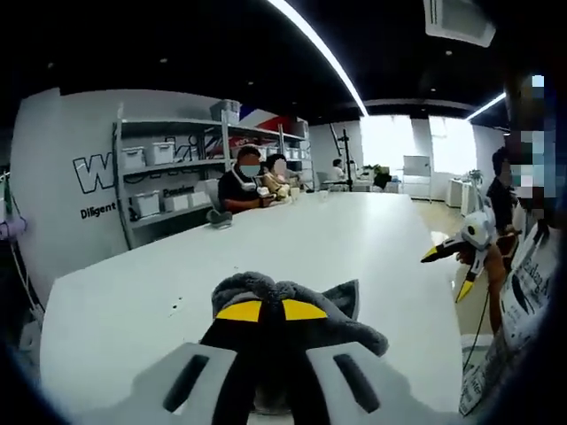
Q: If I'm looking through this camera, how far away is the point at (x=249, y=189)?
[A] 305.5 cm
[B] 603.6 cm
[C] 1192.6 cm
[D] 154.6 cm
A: D
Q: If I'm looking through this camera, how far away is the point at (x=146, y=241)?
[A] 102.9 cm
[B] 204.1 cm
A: B
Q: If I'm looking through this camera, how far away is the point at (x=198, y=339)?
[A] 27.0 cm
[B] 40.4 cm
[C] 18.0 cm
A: A
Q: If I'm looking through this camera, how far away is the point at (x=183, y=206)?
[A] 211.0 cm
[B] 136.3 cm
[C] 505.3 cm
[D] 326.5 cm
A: A
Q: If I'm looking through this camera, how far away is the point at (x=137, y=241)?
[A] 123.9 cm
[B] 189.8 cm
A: B
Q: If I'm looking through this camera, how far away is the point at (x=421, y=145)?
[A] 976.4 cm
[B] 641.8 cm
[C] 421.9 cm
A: C
